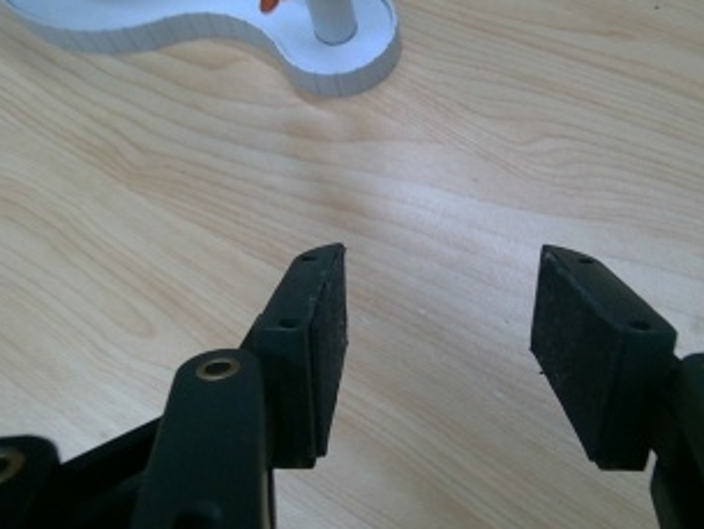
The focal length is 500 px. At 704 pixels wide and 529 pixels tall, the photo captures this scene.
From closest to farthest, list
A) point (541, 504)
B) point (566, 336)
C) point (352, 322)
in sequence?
point (566, 336) < point (541, 504) < point (352, 322)

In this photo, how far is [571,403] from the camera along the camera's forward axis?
83mm

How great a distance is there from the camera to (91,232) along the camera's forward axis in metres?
0.232

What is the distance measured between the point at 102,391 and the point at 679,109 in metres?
0.272

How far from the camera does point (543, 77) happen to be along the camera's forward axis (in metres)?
0.228

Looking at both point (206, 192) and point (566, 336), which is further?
point (206, 192)

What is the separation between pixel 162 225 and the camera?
22.8 cm

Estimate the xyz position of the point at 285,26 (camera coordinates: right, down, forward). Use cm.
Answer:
(-3.1, -11.2, 24.0)

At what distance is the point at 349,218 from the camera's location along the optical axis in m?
0.216

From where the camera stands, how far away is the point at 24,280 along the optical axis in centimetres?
22.8

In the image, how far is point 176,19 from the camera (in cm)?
25.4

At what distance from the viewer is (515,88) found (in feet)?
0.746

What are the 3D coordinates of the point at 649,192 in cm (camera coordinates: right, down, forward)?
(12.6, -3.0, 20.0)

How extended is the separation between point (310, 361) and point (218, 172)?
0.176 metres

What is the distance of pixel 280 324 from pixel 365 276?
131 millimetres

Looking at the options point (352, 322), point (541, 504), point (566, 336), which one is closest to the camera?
point (566, 336)

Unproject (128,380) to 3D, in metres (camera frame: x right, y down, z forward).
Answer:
(-0.087, 0.045, 0.205)

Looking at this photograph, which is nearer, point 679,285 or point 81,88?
point 679,285

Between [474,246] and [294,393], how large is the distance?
0.143 m

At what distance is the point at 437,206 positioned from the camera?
212mm

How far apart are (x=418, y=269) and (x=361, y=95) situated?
0.091m

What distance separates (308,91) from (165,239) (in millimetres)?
95

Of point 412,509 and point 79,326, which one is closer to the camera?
point 412,509
